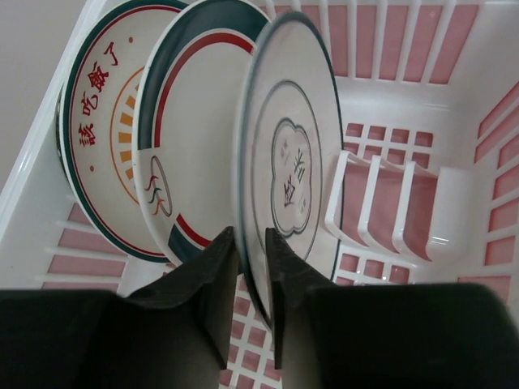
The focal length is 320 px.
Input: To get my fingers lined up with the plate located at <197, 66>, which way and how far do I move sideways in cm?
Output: 3.0 cm left
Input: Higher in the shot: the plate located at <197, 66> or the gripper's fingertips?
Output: the plate located at <197, 66>
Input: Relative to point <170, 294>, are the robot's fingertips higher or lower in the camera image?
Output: higher
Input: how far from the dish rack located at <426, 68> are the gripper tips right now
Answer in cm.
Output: 20.2 cm
